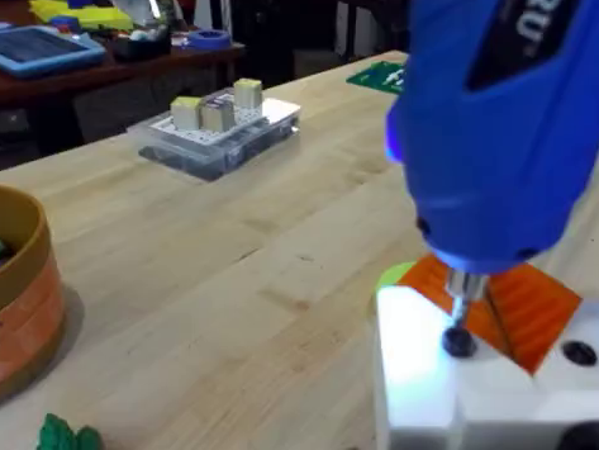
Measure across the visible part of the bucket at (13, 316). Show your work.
Real span ≈ 13.6 cm
Edge pixels: (10, 188), (10, 396)
Span in the image = 396 − 188 = 208 px
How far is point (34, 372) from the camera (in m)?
0.305
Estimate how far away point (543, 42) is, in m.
0.073
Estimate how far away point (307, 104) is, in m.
0.723
